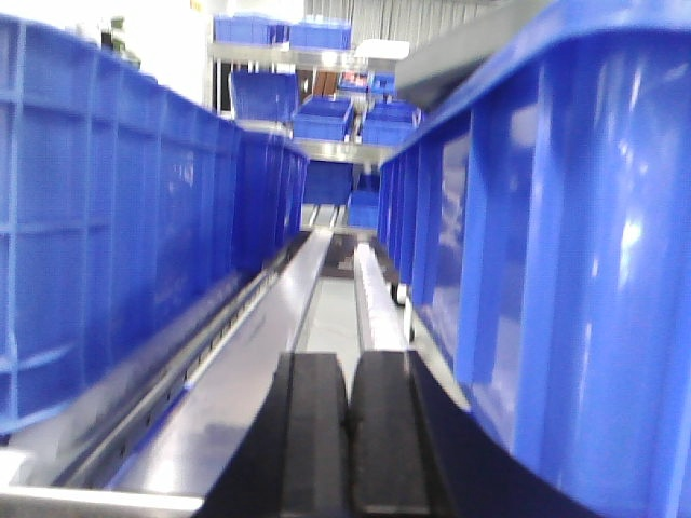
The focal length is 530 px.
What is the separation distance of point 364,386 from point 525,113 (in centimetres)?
13.6

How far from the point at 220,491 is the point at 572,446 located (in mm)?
141

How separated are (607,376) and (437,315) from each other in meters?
0.221

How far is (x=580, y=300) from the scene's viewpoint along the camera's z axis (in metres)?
0.167

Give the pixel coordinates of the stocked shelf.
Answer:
(324, 49)

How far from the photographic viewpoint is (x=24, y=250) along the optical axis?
0.221 m

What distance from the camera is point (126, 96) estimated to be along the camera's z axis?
283mm

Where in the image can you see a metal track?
(313, 291)

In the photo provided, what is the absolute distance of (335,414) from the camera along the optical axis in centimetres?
9.0

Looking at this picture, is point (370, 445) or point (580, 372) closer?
point (370, 445)

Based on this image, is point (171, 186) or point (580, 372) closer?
point (580, 372)

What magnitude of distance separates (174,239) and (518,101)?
267 millimetres

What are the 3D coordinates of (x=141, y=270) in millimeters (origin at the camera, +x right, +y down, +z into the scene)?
(-122, 17, 326)

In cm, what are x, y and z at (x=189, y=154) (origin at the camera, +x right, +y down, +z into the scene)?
(-11.7, -6.6, 40.7)

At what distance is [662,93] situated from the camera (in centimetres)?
14.1

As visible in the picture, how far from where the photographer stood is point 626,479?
0.555 ft

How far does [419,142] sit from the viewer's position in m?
0.426

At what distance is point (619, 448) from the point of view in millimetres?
168

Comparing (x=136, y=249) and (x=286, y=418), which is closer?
(x=286, y=418)
